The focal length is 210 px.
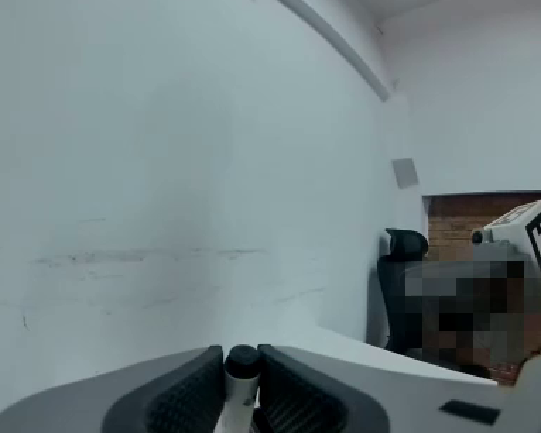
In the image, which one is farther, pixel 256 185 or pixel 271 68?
pixel 271 68

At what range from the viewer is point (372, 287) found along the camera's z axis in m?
1.069

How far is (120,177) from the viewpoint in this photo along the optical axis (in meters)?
0.334

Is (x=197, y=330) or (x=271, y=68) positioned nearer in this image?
(x=197, y=330)

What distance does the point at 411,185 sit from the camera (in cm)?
140.9

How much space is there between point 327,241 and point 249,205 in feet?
1.202

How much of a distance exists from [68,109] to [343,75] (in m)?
1.184

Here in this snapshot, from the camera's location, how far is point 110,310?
0.296 meters

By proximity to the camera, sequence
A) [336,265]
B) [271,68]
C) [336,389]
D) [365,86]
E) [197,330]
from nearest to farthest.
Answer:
[336,389], [197,330], [271,68], [336,265], [365,86]

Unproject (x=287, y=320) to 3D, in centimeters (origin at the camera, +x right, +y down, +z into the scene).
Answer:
(5.9, 31.7, 60.6)

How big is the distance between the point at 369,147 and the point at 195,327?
1.181m

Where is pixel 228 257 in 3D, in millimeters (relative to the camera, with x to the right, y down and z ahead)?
(-98, 95, 481)

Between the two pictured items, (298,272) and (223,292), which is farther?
(298,272)

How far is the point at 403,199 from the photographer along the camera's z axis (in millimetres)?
1442

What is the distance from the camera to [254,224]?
54.3 centimetres

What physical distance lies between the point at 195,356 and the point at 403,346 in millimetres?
1251

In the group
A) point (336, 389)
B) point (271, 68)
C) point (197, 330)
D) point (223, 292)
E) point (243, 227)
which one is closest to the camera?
point (336, 389)

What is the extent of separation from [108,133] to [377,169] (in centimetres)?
126.0

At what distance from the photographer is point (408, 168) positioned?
1.367 meters

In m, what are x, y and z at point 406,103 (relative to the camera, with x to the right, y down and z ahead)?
(1.033, -0.864, 1.450)

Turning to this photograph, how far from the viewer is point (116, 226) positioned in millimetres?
322

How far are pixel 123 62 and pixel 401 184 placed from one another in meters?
1.655

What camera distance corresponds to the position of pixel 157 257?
0.370 metres
